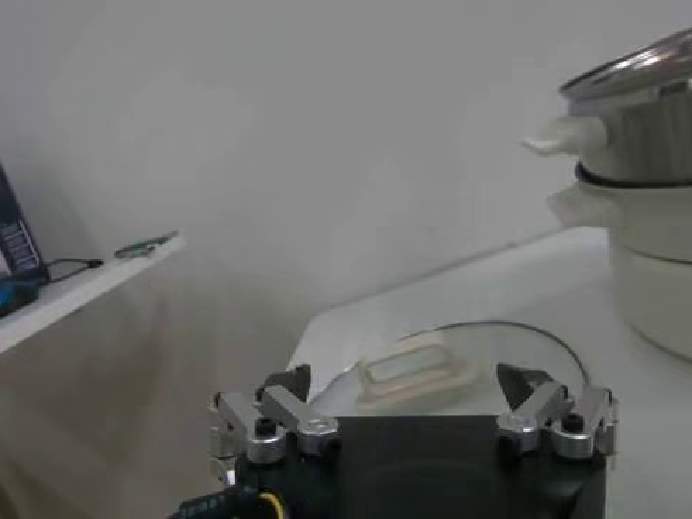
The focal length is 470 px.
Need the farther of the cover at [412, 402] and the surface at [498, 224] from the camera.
the surface at [498, 224]

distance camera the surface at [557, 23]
23.9 in

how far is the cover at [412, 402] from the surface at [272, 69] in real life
20.6 in

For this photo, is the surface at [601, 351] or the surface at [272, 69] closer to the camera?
the surface at [601, 351]

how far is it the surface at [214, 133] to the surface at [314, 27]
8.7 in

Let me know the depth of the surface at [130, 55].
28.7 in

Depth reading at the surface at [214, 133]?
29.3 in

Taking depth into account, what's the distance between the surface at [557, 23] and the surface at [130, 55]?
24.5 in

